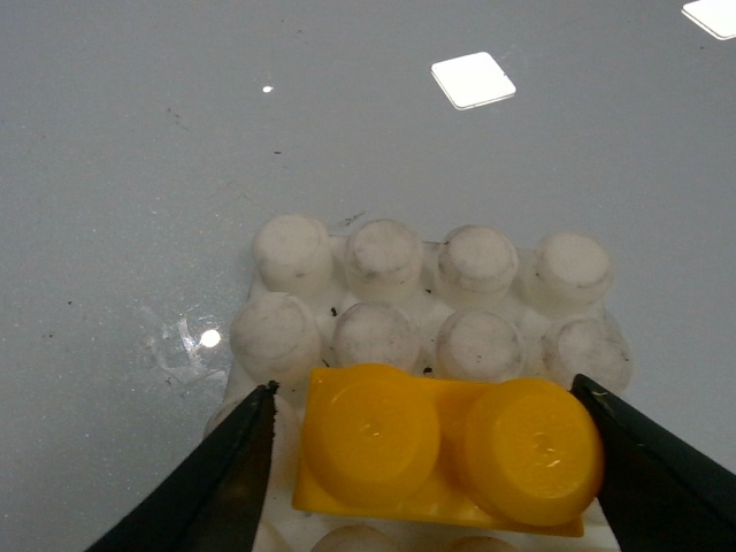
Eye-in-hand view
hand lateral shift for the yellow block at column 447, row 447 = right: 0.007 m
